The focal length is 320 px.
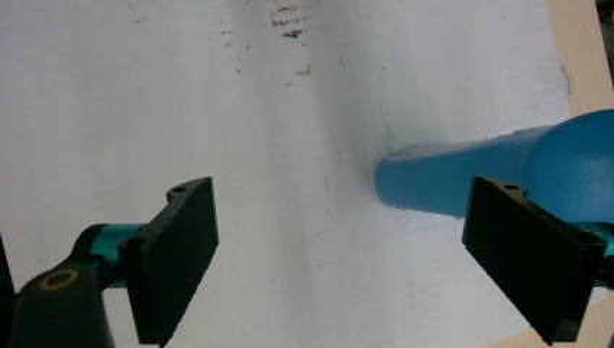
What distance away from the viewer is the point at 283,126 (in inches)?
10.42

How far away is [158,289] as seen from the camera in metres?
0.07

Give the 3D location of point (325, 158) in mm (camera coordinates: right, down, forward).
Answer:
(16, -13, 271)

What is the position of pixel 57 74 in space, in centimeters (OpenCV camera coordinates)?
(-18.4, -7.3, 23.0)

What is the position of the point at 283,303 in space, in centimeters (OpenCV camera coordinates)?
(-1.9, 10.7, 25.8)

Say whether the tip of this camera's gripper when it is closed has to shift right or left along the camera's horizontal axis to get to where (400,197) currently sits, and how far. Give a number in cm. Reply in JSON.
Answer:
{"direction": "right", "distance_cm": 6.5}

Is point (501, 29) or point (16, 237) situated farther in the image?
point (501, 29)

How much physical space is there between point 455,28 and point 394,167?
0.537ft

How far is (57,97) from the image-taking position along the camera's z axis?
0.752ft

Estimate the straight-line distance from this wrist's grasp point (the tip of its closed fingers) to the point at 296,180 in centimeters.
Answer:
15.4

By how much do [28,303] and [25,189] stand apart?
0.749 feet

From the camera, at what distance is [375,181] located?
0.919ft

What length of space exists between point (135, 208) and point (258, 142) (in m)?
0.11

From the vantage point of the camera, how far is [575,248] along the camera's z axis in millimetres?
64

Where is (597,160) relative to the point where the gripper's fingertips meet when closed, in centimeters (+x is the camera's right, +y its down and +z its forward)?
(11.0, -1.2, 1.5)

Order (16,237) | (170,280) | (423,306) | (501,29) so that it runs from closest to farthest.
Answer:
(170,280), (16,237), (423,306), (501,29)

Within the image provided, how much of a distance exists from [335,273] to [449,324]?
4.89 inches

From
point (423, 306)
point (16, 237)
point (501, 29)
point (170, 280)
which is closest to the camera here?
point (170, 280)

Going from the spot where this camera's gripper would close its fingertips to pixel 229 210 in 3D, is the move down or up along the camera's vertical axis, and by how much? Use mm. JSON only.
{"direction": "down", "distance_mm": 23}

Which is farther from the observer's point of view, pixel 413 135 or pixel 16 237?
pixel 413 135

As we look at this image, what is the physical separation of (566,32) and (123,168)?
1.574 ft

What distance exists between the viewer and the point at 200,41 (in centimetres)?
25.3

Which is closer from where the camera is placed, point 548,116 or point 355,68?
point 355,68

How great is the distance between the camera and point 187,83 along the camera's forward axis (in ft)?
0.82

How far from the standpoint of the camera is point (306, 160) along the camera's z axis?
26.8cm

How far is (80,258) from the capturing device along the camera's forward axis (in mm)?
70

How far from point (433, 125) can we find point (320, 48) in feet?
0.41
